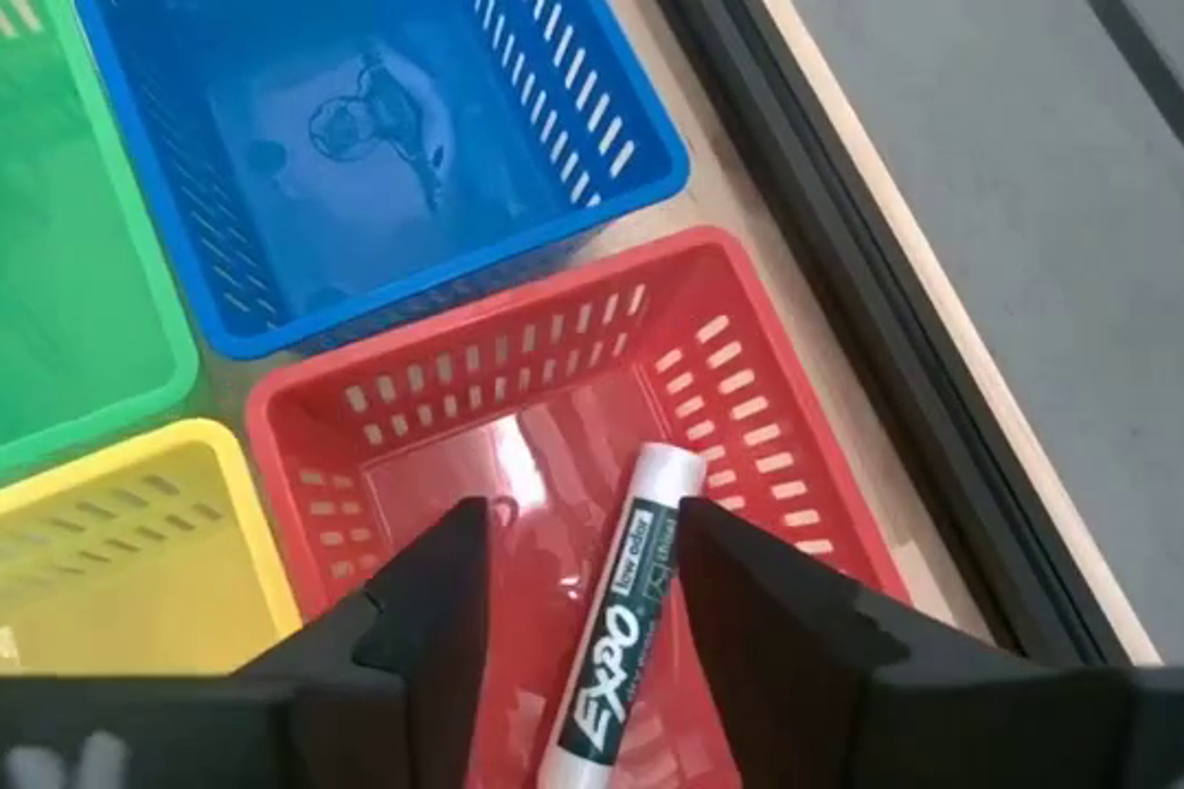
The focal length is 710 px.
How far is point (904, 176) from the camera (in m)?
1.236
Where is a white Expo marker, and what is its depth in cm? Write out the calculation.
Position in the image: (612, 636)
Edges: (593, 612), (653, 631)
Apparent span = √((653 - 593)² + (631 - 612)²) = 63 px
Real span ≈ 1.6 cm
Depth = focal length × real span / apparent span = 710 × 1.6 / 63 = 18.0 cm
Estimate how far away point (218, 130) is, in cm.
21.3
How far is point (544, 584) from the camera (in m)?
0.193
